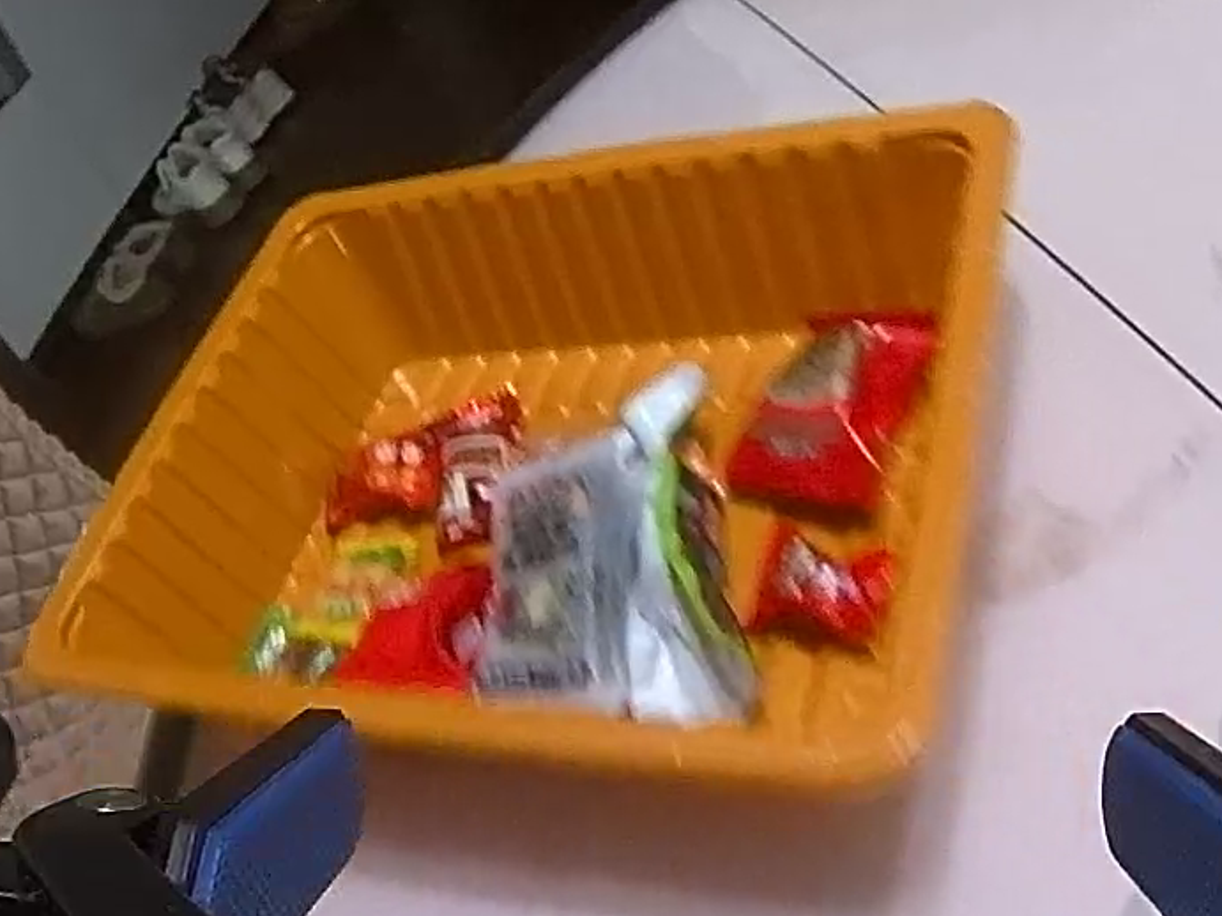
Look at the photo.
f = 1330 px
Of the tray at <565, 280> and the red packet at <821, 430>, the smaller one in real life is the red packet.
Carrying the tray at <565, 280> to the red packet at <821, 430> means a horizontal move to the right in the frame.
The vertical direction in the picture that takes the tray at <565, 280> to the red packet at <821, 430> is down.
